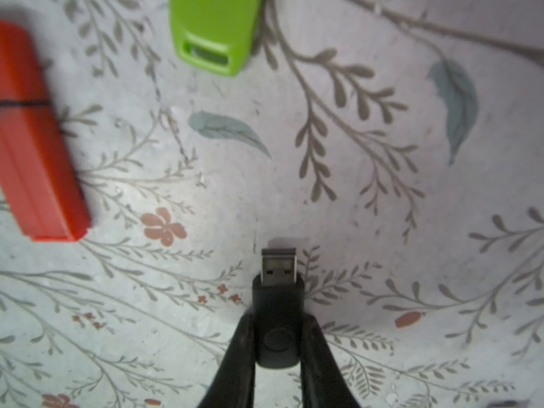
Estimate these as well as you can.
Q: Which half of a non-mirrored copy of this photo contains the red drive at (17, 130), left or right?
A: left
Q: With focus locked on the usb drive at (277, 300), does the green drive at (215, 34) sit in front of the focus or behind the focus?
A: in front of the focus
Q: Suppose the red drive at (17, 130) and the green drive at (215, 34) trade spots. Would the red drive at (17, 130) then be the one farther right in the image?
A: yes
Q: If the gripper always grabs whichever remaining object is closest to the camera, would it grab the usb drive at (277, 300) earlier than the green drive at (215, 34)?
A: no
